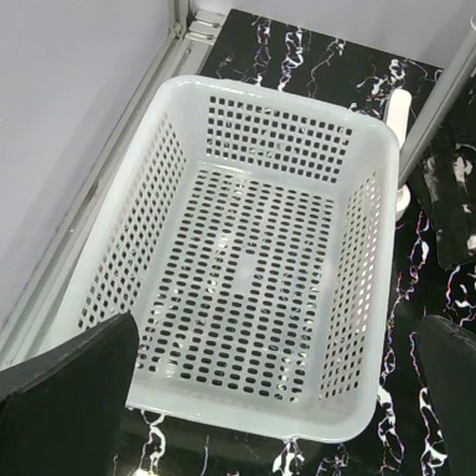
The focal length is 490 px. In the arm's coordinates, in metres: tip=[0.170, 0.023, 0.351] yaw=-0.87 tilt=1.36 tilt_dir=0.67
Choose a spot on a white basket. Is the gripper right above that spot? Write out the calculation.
White basket: pixel (241, 237)
Where the gripper would land: (236, 458)
Offset right in the image ≈ -0.009 m
Offset up in the image ≈ 0.236 m
Image right, in the arm's axes = (cos(yaw), sin(yaw)) = (cos(-0.87), sin(-0.87)) = (0.645, -0.764)
Image up, in the arm's axes = (-sin(yaw), cos(yaw)) = (0.764, 0.645)
Move = offset right × image right + offset up × image up = -0.009 × (0.645, -0.764) + 0.236 × (0.764, 0.645) = (0.174, 0.159) m
New position = tip + move = (0.170, 0.023) + (0.174, 0.159) = (0.344, 0.182) m
Length of the move = √(0.174² + 0.159²) = 0.236 m
Lined up (within 0.02 m)? 0.236 ≥ 0.02, so no
